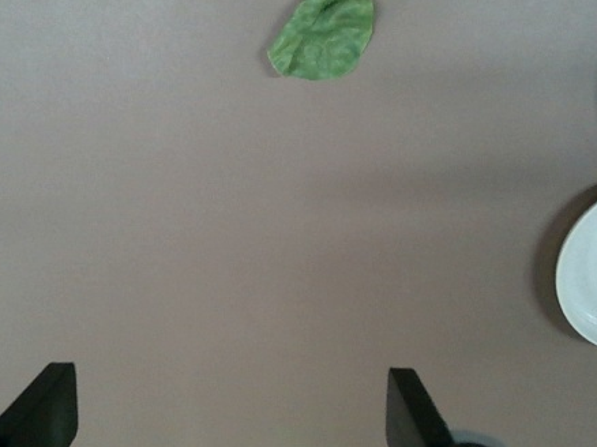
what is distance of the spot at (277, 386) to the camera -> 0.625 m
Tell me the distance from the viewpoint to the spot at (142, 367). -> 0.612 m
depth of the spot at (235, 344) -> 0.605 m
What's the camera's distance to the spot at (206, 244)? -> 0.564 m
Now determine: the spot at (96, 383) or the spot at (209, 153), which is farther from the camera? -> The spot at (96, 383)
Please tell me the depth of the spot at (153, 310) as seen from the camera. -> 0.588 m
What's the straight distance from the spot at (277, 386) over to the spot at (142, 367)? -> 0.158 m
